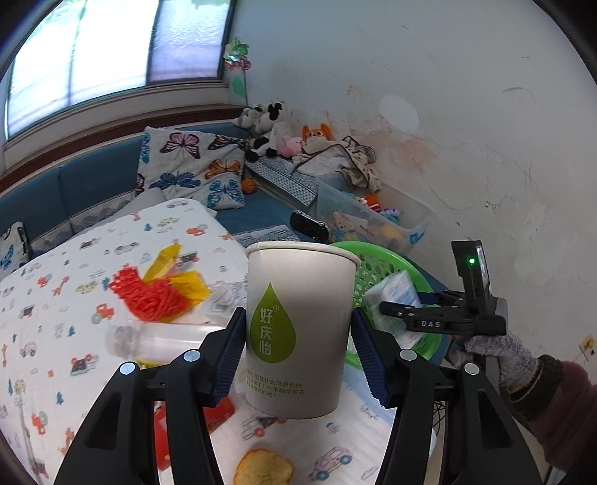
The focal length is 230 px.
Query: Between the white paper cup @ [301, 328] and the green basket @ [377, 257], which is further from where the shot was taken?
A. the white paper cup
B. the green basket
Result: B
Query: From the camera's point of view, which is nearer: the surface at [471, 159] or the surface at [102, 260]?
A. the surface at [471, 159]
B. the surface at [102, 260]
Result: B
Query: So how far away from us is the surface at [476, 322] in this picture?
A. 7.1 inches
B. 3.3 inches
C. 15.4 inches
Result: A
